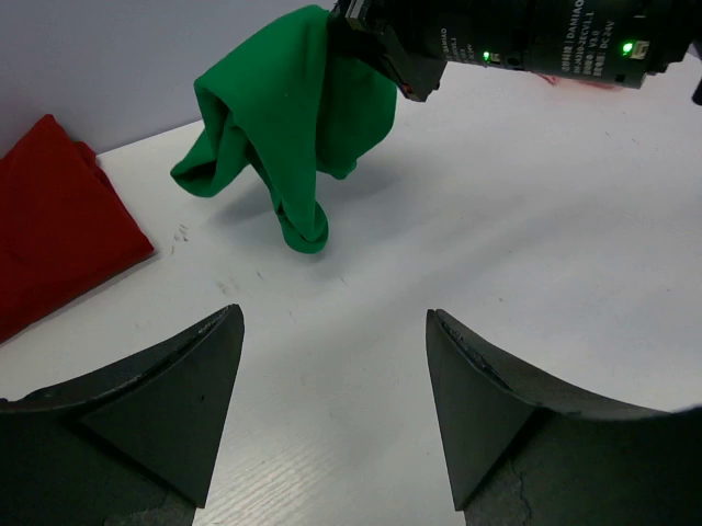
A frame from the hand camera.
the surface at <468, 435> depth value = 0.100 m
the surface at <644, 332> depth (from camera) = 0.424 m
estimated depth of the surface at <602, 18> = 0.165 m
